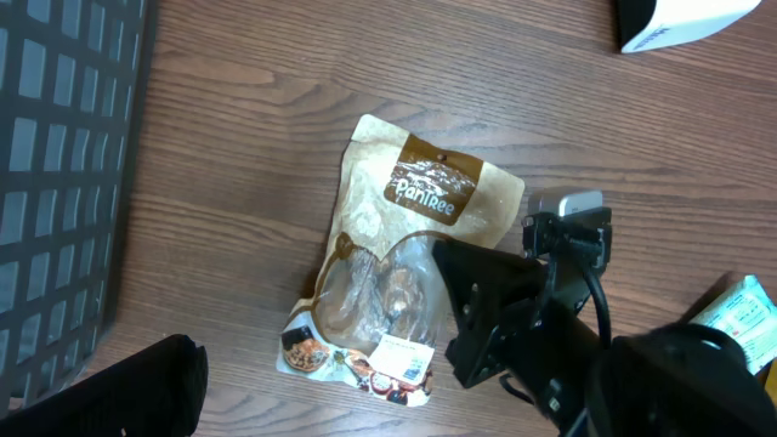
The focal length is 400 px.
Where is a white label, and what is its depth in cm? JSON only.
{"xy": [401, 358], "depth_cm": 33.0}
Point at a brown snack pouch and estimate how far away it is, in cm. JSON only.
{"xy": [421, 194], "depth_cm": 34.4}
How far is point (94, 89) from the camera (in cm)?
23.4
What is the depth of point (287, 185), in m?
0.339
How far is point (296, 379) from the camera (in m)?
0.358
